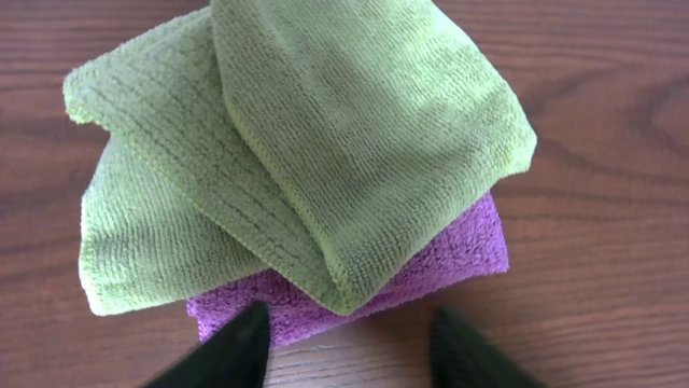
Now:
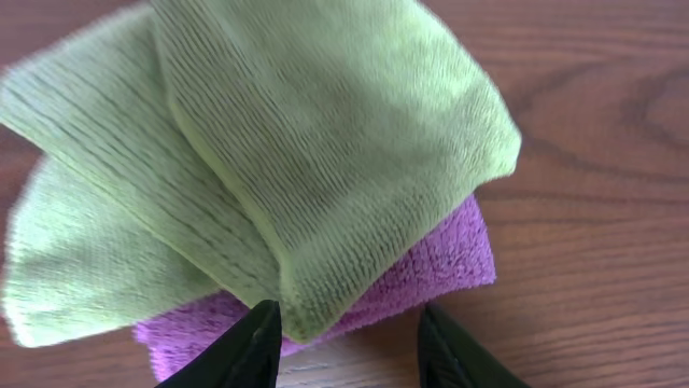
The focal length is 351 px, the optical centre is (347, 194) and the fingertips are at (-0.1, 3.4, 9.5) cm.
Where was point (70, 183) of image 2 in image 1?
[132, 172]
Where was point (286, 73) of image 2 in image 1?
[327, 77]
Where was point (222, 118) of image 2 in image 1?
[272, 115]
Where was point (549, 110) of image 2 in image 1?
[560, 114]
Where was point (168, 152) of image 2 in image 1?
[222, 145]
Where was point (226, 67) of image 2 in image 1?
[277, 70]
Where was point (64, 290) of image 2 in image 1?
[129, 265]
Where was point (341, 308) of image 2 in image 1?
[380, 283]
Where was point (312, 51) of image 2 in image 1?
[350, 57]
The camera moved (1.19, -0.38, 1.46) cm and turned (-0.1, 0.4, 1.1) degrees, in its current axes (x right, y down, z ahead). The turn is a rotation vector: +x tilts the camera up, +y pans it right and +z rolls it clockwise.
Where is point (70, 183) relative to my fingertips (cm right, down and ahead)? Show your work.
Match in image 1: (132, 172)
Lens distortion: small
Corrected for the turn = (132, 172) rotated by (0.1, -0.4, -1.1) degrees = (128, 175)
Shift in x = 128 - 70 = 58 px
Pixels from centre = 128 - 347 = -219 px
Depth = (focal length * move right - pixels from centre * move ahead) / shift = (351 * 1.19 - (-219) * 1.46) / 58 = (417.69 - (-319.74)) / 58 = 737.43 / 58 = 12.7 cm
Right of the camera ≈ -10.2 cm
Down from the camera ≈ -0.4 cm
Offset = (right, down, depth) - fingertips = (-10.2, -0.4, 12.7) - (-0.1, 3.4, 9.5) = (-10.1, -3.8, 3.2) cm
Would closing now pinch that exact spot? no
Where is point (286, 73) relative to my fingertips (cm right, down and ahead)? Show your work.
Match in image 1: (327, 77)
Lens distortion: small
Corrected for the turn = (327, 77) rotated by (0.1, -0.4, -1.1) degrees = (322, 77)
Shift in x = 322 - 286 = 36 px
Pixels from centre = 322 - 347 = -25 px
Depth = (focal length * move right - pixels from centre * move ahead) / shift = (351 * 1.19 - (-25) * 1.46) / 36 = (417.69 - (-36.5)) / 36 = 454.19 / 36 = 12.6 cm
Right of the camera = (x - centre x) * depth / focal length = (286 - 347) * 12.6 / 351 = -2.2 cm
Down from the camera = (y - centre y) * depth / focal length = (73 - 194) * 12.6 / 351 = -4.3 cm
Offset = (right, down, depth) - fingertips = (-2.2, -4.3, 12.6) - (-0.1, 3.4, 9.5) = (-2.1, -7.7, 3.1) cm
Would closing now pinch that exact spot? no
